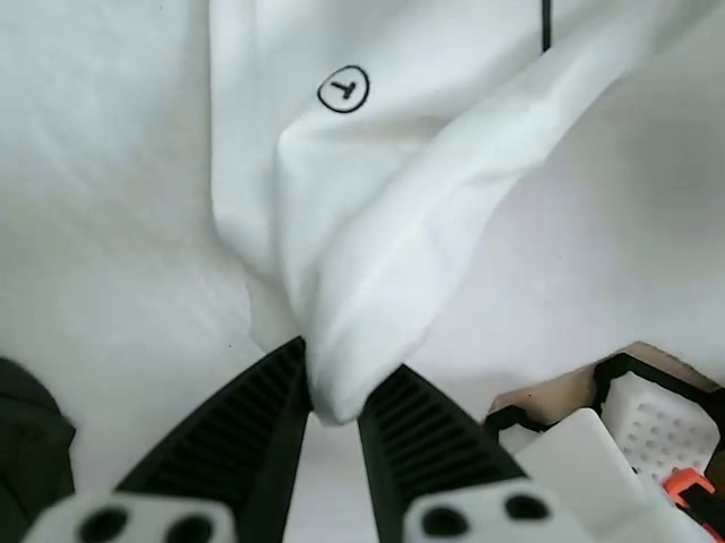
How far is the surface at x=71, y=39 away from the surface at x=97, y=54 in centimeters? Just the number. 0.8
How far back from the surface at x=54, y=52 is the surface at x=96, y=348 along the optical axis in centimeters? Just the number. 5.1
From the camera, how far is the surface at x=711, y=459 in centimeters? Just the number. 25.0
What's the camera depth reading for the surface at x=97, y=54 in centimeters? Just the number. 15.1
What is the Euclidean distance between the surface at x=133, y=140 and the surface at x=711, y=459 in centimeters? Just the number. 29.2
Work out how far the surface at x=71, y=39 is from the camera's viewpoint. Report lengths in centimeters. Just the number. 14.8
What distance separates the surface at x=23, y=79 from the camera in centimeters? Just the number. 15.3
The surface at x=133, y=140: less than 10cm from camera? no
